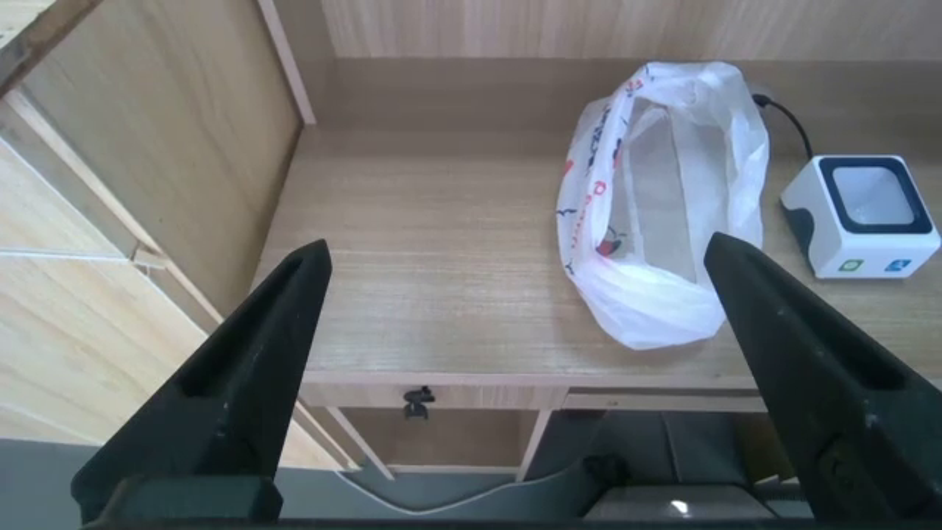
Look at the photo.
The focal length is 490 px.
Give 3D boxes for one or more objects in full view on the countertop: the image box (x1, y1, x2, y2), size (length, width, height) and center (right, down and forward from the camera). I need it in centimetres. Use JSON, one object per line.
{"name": "white plastic bag", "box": [556, 63, 768, 349], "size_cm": [35.7, 19.2, 9.8], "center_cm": [19.4, -8.5, 49.6]}

